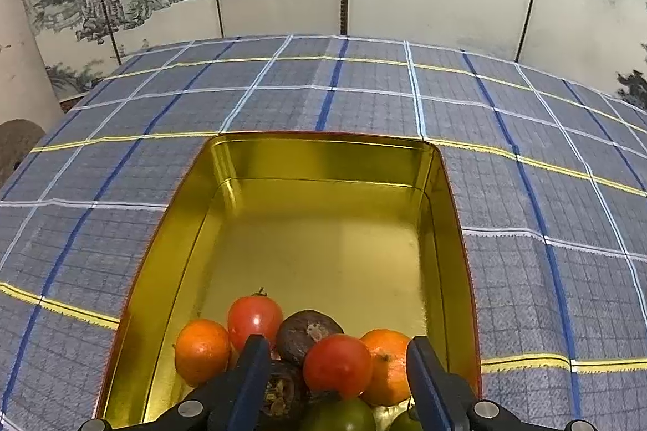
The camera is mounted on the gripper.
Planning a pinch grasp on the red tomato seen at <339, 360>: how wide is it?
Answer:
2.9 centimeters
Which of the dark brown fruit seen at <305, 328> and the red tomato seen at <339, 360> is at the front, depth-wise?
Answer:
The red tomato
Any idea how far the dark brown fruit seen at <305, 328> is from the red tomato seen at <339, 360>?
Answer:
3.7 centimeters
